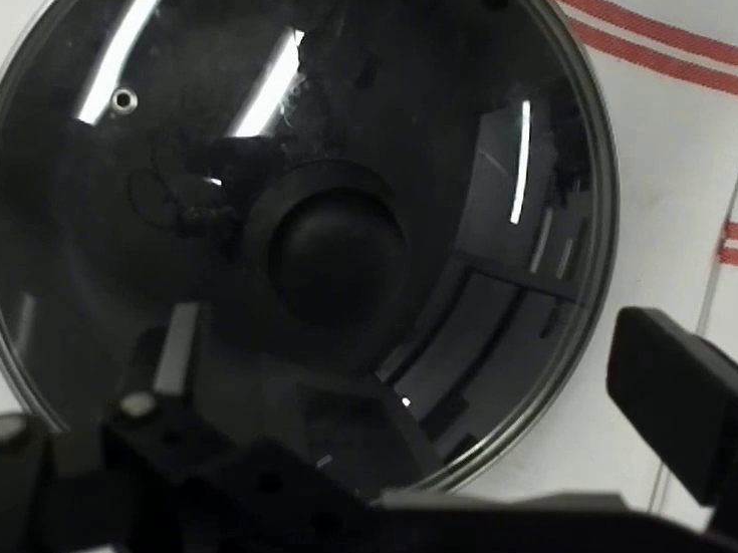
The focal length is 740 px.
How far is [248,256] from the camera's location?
251 mm

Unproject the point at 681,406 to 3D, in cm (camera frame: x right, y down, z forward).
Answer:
(5.6, 2.3, 14.3)

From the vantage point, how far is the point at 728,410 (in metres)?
0.132

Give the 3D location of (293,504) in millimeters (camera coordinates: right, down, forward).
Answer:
(-9, 28, 90)

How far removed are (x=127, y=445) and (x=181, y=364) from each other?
2.3 cm

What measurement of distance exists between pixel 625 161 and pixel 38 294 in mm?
322

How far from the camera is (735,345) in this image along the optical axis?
18.89 inches

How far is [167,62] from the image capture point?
24.7 centimetres

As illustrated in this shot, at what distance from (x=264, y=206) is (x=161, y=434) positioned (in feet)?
0.498

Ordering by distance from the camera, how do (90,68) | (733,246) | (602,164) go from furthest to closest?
(733,246) > (602,164) > (90,68)

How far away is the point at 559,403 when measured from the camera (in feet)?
1.500

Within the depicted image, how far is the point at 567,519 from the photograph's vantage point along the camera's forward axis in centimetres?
10.1

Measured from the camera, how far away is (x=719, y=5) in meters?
0.424

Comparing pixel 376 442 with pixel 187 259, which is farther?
pixel 376 442

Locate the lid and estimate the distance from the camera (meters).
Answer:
[227,178], 0.259 meters

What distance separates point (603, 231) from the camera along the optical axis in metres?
0.305

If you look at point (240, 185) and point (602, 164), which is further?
point (602, 164)

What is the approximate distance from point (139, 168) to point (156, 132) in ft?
0.047
